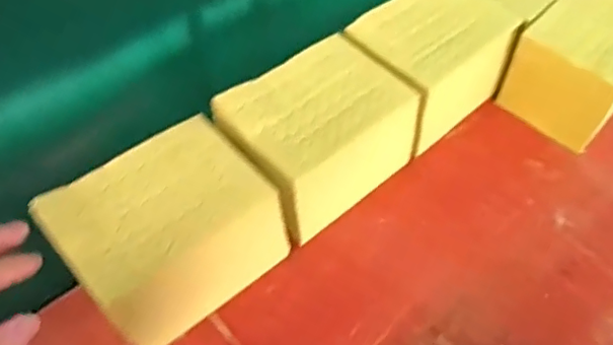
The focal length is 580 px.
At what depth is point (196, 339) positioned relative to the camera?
524 millimetres

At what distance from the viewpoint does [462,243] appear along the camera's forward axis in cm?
59.1

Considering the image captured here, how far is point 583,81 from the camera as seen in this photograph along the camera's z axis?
59.9 cm

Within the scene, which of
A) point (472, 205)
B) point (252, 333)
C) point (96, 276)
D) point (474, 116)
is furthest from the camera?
point (474, 116)

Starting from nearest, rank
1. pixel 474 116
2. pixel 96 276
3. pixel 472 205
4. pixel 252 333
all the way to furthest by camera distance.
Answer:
pixel 96 276 → pixel 252 333 → pixel 472 205 → pixel 474 116

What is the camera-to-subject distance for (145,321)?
1.593 ft

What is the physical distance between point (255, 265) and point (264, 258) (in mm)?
11

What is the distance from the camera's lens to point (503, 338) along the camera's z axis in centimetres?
53.7

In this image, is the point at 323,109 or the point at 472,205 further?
the point at 472,205

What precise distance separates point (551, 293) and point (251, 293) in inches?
11.70

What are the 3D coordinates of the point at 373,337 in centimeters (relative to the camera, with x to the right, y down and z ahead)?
(6.2, 15.2, 53.0)

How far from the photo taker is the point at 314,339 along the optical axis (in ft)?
1.74

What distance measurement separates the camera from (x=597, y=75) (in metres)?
0.59

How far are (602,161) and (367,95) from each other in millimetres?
304

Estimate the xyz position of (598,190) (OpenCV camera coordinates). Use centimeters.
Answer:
(32.6, 2.0, 63.5)

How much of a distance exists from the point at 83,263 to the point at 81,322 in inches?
4.07

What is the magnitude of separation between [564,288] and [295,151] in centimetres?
30.7

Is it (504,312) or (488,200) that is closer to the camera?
(504,312)

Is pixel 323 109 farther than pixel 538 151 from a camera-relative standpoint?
No

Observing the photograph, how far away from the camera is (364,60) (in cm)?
57.7

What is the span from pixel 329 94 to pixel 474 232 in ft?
0.69

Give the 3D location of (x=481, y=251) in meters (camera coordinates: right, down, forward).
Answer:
(0.180, 0.081, 0.587)

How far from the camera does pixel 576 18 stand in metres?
0.62
